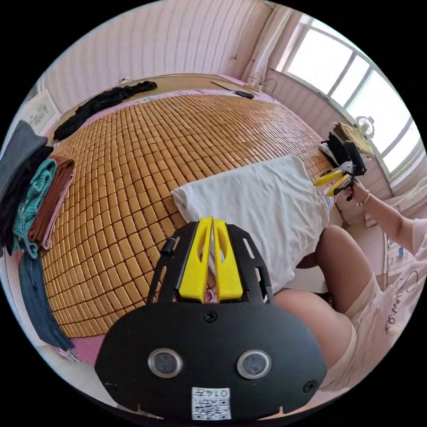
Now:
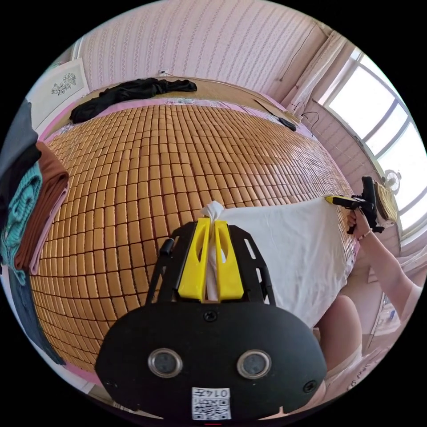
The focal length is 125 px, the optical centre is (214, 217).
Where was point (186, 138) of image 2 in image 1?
[154, 122]
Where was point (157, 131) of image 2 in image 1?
[133, 124]
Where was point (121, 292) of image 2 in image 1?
[120, 219]
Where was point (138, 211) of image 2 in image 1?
[129, 169]
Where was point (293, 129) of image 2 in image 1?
[251, 97]
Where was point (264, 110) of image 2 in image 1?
[221, 88]
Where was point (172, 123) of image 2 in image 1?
[142, 116]
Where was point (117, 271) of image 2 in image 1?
[117, 206]
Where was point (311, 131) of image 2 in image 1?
[272, 97]
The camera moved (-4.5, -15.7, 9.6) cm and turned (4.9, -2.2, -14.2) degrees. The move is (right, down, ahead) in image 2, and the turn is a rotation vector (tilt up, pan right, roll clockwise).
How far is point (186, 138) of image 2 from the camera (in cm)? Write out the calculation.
Match in image 1: (154, 122)
Lens distortion: too large to triangulate
Depth ~ 34.4 cm
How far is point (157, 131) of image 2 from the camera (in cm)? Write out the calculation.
Match in image 1: (133, 124)
Lens distortion: too large to triangulate
Depth ~ 32.7 cm
